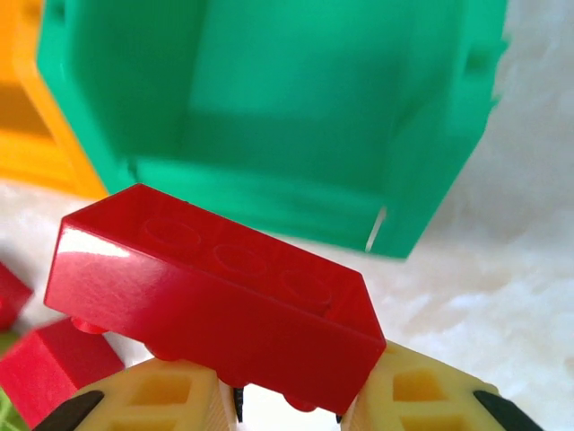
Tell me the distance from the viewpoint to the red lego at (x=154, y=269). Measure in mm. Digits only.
57
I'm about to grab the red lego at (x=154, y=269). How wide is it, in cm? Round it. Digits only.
3
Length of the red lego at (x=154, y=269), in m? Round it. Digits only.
0.06
